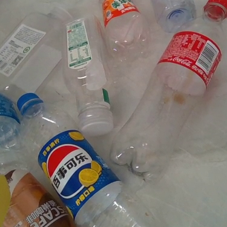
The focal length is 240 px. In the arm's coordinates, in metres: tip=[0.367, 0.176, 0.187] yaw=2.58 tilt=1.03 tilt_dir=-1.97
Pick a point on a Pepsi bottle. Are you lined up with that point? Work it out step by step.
Pepsi bottle: at (74, 174)
Where the gripper would land if lowered straight down: (172, 218)
Gap right in the image ~ -0.081 m
Gap up in the image ~ 0.034 m
Image right, in the arm's axes = (cos(yaw), sin(yaw)) = (cos(2.58), sin(2.58)) = (-0.846, 0.533)
Image up, in the arm's axes = (-sin(yaw), cos(yaw)) = (-0.533, -0.846)
Move = gap right * image right + gap up * image up = -0.081 * (-0.846, 0.533) + 0.034 * (-0.533, -0.846) = (0.050, -0.072) m
Target = tip + move = (0.367, 0.176) + (0.050, -0.072) = (0.417, 0.104) m
Distance to move = sqrt(0.050**2 + (-0.072)**2) = 0.088 m
Lined up (within 0.02 m)? 0.088 >= 0.02, so no
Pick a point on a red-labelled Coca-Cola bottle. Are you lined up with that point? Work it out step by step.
Red-labelled Coca-Cola bottle: at (174, 89)
Where the gripper would land if lowered straight down: (172, 218)
Gap right in the image ~ 0.021 m
Gap up in the image ~ 0.111 m
Image right, in the arm's axes = (cos(yaw), sin(yaw)) = (cos(2.58), sin(2.58)) = (-0.846, 0.533)
Image up, in the arm's axes = (-sin(yaw), cos(yaw)) = (-0.533, -0.846)
Move = gap right * image right + gap up * image up = 0.021 * (-0.846, 0.533) + 0.111 * (-0.533, -0.846) = (-0.077, -0.083) m
Target = tip + move = (0.367, 0.176) + (-0.077, -0.083) = (0.290, 0.093) m
Distance to move = sqrt((-0.077)**2 + (-0.083)**2) = 0.113 m
Lined up (within 0.02 m)? 0.113 >= 0.02, so no
